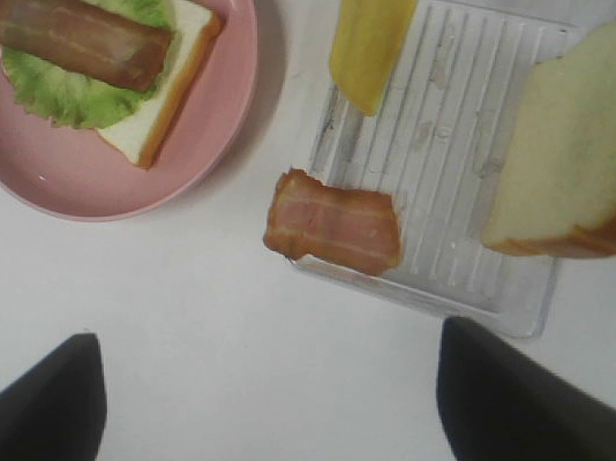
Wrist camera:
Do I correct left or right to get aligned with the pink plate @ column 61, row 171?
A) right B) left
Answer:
B) left
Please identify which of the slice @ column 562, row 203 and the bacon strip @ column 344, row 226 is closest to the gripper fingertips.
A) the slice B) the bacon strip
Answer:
A) the slice
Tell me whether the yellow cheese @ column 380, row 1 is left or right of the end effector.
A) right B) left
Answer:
A) right
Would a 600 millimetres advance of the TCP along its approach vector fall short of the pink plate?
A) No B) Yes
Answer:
A) No
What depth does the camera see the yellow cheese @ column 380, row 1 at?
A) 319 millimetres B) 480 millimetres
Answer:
A) 319 millimetres
